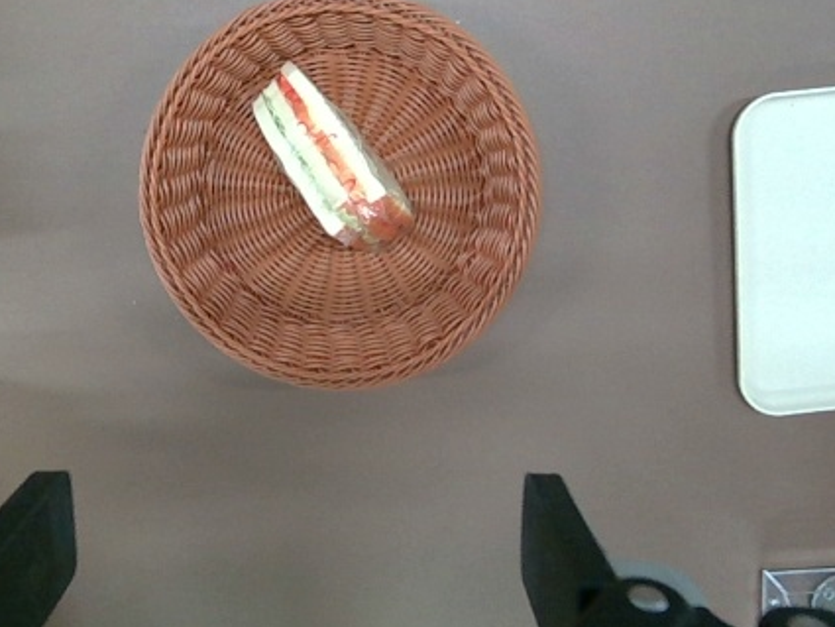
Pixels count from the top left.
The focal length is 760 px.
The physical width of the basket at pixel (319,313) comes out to 29.1 centimeters.
